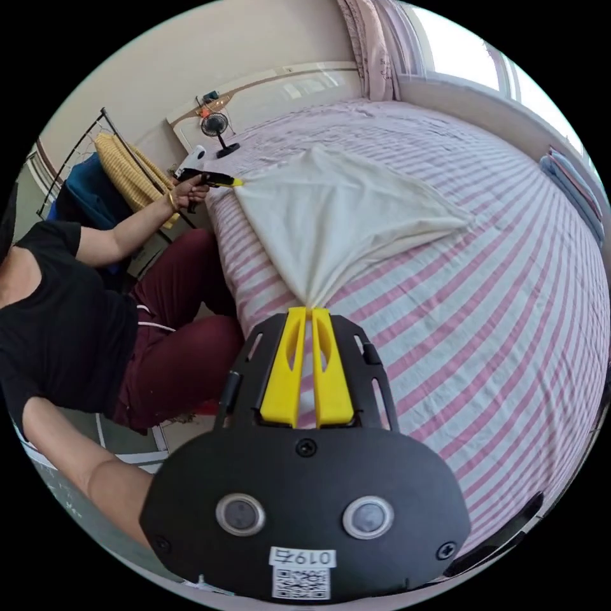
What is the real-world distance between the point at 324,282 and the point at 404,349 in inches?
5.86

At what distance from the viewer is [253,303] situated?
0.299m

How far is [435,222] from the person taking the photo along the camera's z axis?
0.861 ft

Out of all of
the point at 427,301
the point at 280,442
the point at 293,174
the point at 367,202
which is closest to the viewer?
the point at 280,442

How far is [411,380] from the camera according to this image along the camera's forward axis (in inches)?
7.65

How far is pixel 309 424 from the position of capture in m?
0.209

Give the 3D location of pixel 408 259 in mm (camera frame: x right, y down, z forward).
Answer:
(171, -85, 269)

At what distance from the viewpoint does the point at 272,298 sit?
29.2 cm

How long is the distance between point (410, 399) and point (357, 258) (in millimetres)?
221

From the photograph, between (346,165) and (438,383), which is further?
(346,165)

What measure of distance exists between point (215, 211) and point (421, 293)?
712 millimetres

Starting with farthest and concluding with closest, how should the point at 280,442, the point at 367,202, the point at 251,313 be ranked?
the point at 367,202 > the point at 251,313 > the point at 280,442

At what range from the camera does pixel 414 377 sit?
19.5 centimetres

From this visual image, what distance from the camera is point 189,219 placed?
119.4cm

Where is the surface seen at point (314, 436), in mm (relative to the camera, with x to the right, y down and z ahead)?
(2, 40, 48)

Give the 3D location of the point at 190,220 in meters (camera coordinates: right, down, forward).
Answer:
(-0.996, -0.755, 1.203)

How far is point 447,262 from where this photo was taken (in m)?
0.248

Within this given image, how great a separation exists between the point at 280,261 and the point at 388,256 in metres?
0.191

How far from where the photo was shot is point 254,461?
0.134 feet

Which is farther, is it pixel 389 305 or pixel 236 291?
pixel 236 291

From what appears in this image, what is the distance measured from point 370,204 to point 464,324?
310 mm

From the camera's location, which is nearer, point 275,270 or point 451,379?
point 451,379

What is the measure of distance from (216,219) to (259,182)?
20.1 centimetres
